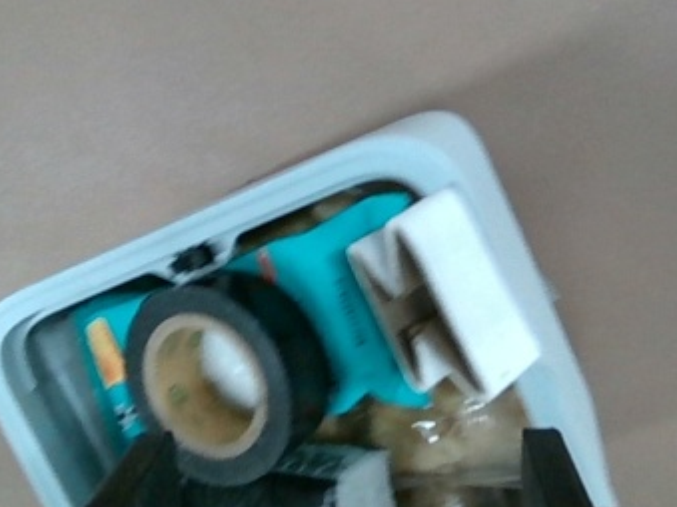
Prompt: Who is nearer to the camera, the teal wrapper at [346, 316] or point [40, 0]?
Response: the teal wrapper at [346, 316]

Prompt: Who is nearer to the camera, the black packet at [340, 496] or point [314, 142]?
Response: the black packet at [340, 496]

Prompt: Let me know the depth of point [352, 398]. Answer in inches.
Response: Around 8.6in.

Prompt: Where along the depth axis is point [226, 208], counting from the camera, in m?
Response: 0.200m, roughly.

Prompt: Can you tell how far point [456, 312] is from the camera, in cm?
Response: Close to 19.3cm.

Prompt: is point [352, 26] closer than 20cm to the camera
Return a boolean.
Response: False

